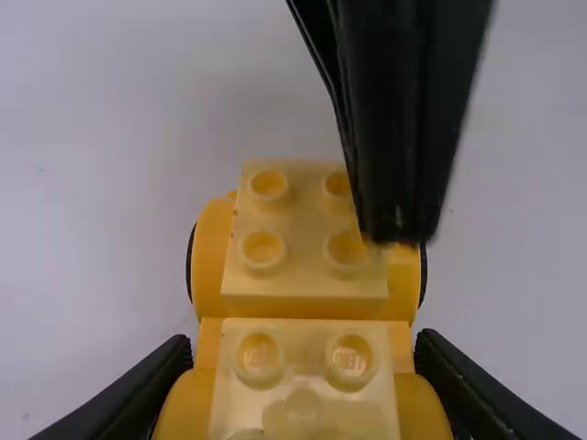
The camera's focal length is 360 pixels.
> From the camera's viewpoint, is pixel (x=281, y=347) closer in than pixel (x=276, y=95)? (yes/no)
Yes.
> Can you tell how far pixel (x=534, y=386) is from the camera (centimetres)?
Approximately 10.0 centimetres.
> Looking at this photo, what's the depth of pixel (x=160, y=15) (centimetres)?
Approximately 20.6 centimetres.
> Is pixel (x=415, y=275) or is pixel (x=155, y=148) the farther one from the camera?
Pixel (x=155, y=148).
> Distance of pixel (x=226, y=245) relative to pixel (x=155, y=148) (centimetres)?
Approximately 8.5 centimetres.
